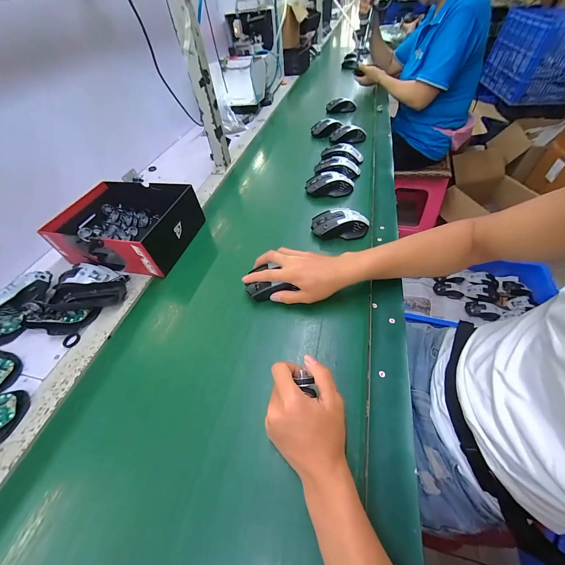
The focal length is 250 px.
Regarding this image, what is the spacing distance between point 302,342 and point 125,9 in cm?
88.3

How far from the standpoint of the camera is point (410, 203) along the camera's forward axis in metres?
1.54

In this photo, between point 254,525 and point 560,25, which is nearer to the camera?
point 254,525

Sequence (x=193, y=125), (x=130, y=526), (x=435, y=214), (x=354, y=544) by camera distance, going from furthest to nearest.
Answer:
(x=435, y=214), (x=193, y=125), (x=130, y=526), (x=354, y=544)

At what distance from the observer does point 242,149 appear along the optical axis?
84.0 cm

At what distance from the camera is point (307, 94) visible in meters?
1.39

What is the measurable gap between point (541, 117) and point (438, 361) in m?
2.26

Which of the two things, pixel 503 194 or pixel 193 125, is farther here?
pixel 503 194

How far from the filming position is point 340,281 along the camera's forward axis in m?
0.38

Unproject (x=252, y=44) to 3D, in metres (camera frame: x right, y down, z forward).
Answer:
(-0.126, -0.991, 1.049)

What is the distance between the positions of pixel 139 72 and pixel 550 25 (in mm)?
2228

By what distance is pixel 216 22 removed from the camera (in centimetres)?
110.9

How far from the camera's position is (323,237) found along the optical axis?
506 mm

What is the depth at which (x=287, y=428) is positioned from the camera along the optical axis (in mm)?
242

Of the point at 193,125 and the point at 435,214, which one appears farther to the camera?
the point at 435,214

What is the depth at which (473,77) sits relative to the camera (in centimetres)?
87.4

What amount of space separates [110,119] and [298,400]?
2.956 ft

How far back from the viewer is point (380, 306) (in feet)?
1.31

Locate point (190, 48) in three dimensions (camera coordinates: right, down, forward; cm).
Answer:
(-20.1, -51.0, 55.1)

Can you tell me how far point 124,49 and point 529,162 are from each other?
209.2cm

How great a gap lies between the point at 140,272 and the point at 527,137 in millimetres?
2536

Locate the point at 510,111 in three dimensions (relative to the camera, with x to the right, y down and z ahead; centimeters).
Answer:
(152.4, -114.4, 168.8)

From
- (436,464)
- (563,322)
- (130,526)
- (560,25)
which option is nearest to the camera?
(563,322)
